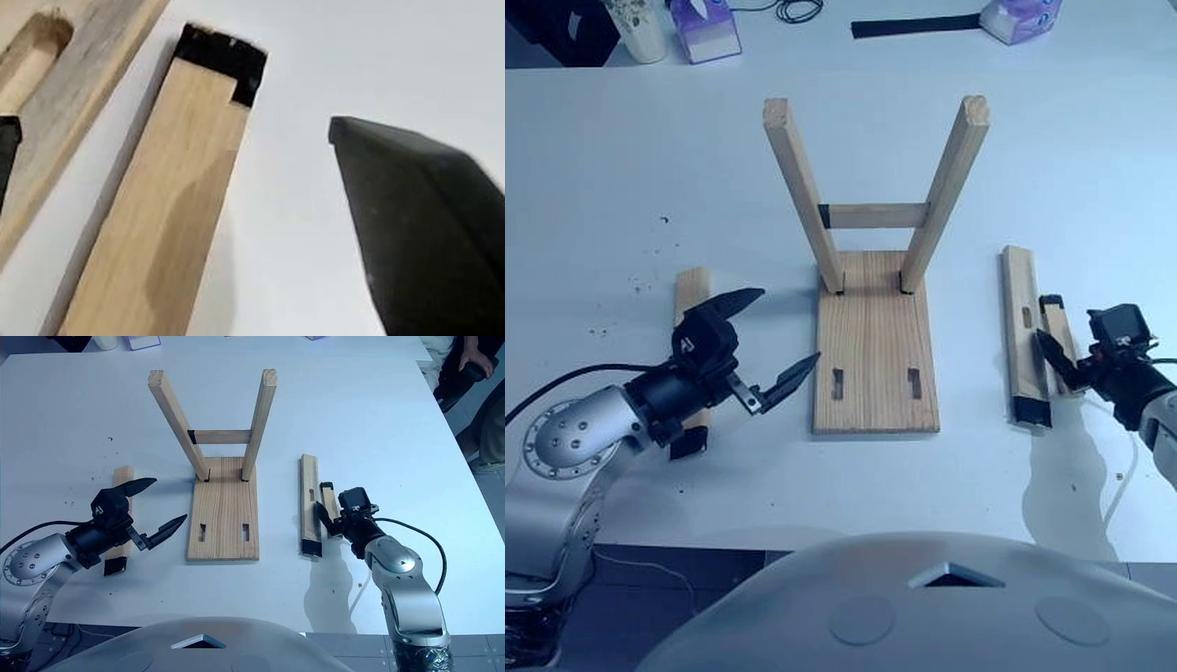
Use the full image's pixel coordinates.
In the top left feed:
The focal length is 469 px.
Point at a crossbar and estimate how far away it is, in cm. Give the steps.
Position in the image: (165, 229)
Opposite edges: (97, 233), (203, 270)
Size in pixels = √((203 - 97)² + (270 - 233)²) = 112 px
Actual size ≈ 2.6 cm
Depth = focal length · actual size / size in pixels = 469 · 2.6 / 112 = 10.9 cm
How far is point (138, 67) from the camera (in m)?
0.147
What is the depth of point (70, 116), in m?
0.119
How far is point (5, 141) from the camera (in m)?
0.094
